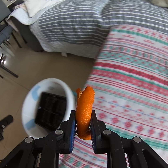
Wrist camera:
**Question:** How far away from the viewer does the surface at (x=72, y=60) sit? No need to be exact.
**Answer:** 0.76 m

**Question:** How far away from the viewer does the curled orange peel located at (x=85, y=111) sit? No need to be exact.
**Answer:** 0.10 m

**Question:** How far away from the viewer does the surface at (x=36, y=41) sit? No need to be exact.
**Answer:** 0.74 m

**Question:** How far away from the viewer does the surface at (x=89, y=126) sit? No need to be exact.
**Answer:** 0.10 m

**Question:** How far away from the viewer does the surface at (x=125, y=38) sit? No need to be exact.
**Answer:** 0.22 m

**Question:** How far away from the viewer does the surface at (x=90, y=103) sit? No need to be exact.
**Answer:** 0.10 m

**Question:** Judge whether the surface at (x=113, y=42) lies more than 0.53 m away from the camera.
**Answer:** No

